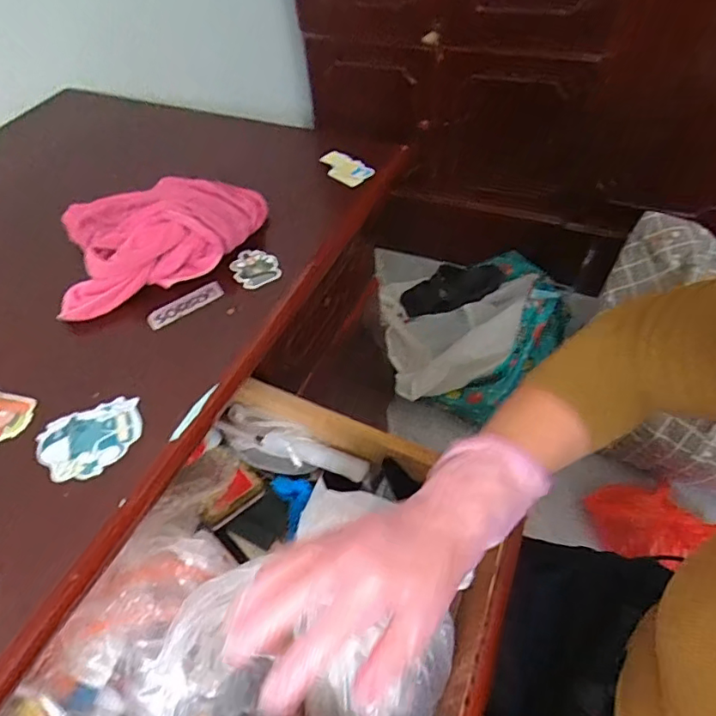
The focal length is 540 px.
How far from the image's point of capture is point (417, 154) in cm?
148.9

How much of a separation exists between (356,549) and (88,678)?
294 mm

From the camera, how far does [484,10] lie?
39.61 inches

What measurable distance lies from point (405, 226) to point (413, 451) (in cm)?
130.8

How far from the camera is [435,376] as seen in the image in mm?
1270

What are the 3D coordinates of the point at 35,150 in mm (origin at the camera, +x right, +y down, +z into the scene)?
(-513, -330, 852)

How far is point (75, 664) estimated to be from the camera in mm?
457

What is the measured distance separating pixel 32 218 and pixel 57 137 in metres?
0.148

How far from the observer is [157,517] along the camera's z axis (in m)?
0.480

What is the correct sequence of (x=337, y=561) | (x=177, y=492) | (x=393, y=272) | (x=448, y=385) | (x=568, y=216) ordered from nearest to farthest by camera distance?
(x=337, y=561) → (x=177, y=492) → (x=448, y=385) → (x=568, y=216) → (x=393, y=272)

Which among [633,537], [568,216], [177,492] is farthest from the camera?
[568,216]

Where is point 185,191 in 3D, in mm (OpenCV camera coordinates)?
(-176, -170, 547)

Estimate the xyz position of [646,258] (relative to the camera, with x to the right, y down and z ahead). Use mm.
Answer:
(566, -194, 1050)

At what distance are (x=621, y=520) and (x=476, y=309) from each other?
0.628 meters

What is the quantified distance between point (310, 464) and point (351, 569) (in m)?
0.254

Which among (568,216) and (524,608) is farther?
(568,216)

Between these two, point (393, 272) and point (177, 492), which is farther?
point (393, 272)

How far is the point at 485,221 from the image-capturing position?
1.544 metres

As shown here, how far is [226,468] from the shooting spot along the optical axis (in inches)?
22.57

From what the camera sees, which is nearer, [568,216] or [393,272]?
[568,216]

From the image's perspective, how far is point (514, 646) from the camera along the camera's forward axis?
51.2 cm

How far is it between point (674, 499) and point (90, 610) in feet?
3.517

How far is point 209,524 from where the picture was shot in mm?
553
